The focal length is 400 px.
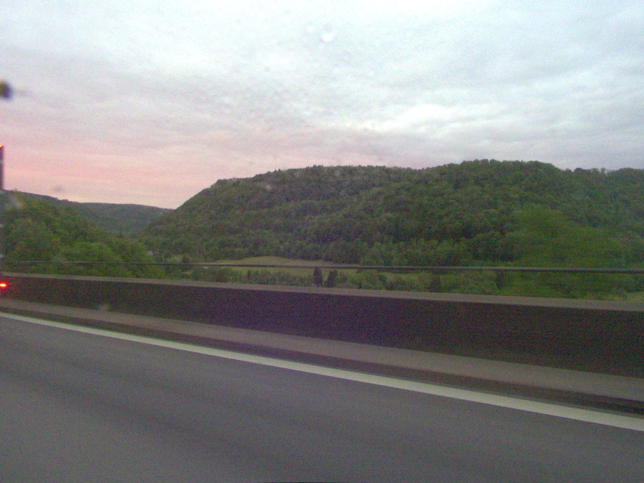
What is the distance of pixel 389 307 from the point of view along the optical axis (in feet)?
18.3

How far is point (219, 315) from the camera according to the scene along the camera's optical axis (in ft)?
23.7

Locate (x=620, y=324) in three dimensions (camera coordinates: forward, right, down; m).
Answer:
(4.41, 3.20, 0.86)

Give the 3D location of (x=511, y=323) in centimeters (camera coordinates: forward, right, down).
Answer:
(485, 227, 94)

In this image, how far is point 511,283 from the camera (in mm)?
30941

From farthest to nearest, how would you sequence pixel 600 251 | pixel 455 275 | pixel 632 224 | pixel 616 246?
pixel 600 251
pixel 616 246
pixel 632 224
pixel 455 275

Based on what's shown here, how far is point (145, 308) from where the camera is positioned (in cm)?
830

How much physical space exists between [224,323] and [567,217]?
3074cm

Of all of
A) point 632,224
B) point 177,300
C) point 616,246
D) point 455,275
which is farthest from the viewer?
point 616,246

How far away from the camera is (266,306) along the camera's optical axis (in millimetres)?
6671

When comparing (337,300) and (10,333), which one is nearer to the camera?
(337,300)

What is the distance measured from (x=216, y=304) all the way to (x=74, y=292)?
4968 mm

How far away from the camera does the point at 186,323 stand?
296 inches

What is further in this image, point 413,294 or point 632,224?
point 632,224

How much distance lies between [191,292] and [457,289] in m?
4.85

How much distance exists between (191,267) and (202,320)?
1.03 m

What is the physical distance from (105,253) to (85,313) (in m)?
37.9

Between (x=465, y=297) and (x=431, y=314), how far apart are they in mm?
540

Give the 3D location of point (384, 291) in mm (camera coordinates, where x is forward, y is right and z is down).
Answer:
(6113, 961, 735)

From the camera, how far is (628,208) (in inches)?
930

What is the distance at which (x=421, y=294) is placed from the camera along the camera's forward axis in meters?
5.84

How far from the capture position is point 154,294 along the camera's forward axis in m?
8.13

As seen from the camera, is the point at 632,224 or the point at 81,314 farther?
the point at 632,224
